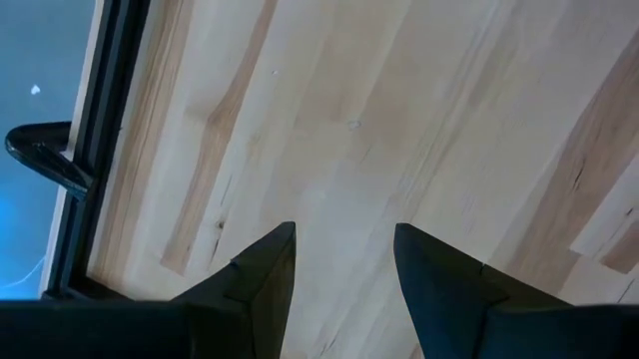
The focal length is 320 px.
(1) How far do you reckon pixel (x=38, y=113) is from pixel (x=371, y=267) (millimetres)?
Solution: It comes to 322 millimetres.
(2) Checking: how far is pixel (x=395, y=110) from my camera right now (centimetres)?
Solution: Roughly 23.5 centimetres from the viewpoint.
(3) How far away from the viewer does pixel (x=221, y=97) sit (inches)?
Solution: Looks like 10.0 inches.
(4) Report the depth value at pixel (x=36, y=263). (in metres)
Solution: About 0.313 metres from the camera.
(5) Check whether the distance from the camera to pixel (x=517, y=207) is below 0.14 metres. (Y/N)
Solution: N
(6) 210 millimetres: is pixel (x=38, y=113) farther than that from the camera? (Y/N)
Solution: Y
